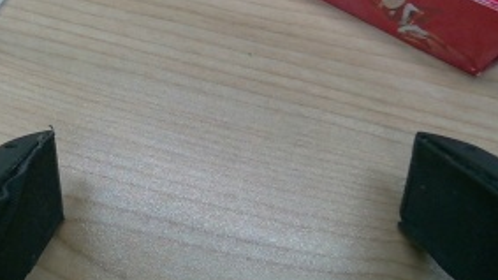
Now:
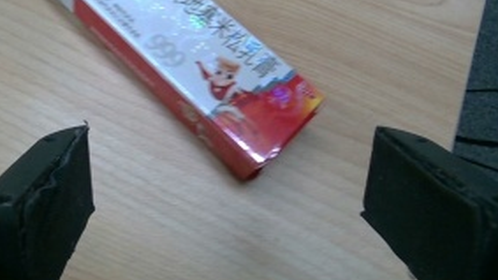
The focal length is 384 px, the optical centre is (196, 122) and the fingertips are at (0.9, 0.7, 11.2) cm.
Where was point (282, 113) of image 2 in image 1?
out of view
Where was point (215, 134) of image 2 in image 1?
[456, 0]
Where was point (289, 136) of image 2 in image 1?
out of view
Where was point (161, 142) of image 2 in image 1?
[350, 47]
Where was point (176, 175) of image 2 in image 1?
[383, 80]
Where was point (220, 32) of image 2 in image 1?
out of view
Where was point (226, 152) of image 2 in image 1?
[467, 27]
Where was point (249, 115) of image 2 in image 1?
out of view
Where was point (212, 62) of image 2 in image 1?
out of view
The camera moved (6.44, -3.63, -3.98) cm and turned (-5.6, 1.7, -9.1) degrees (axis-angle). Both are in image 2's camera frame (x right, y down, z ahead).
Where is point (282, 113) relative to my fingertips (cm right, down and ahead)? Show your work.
Same point in image 1: out of view, so can't triangulate
Depth ≈ 14.4 cm
Right of the camera = (x − centre x) × depth / focal length = (282 − 196) × 14.4 / 384 = 3.2 cm
Down from the camera = (y − centre y) × depth / focal length = (113 − 122) × 14.4 / 384 = -0.3 cm
From the fingertips = (right, down, depth) − fingertips = (3.2, -0.3, 14.4) − (0.9, 0.7, 11.2) = (2.3, -1.0, 3.2) cm
Between the fingers? no
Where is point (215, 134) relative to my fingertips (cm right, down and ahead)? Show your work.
Same point in image 1: (456, 0)
Lens distortion: small
Corrected for the turn = (456, 0) rotated by (5.6, -1.7, 9.1) degrees = (466, 3)
Disparity in x = 466 − 215 = 251 px
Pixels from centre = 466 − 196 = 270 px
Depth = (focal length × move right − pixels from centre × move ahead) / disparity = (384 × 6.44 − 270 × (-3.98)) / 251 = (2472.96 − (-1074.6)) / 251 = 3547.56 / 251 = 14.1 cm
Right of the camera = (x − centre x) × depth / focal length = (215 − 196) × 14.1 / 384 = 0.7 cm
Down from the camera = (y − centre y) × depth / focal length = (134 − 122) × 14.1 / 384 = 0.4 cm
From the fingertips = (right, down, depth) − fingertips = (0.7, 0.4, 14.1) − (0.9, 0.7, 11.2) = (-0.2, -0.3, 2.9) cm
Between the fingers? no
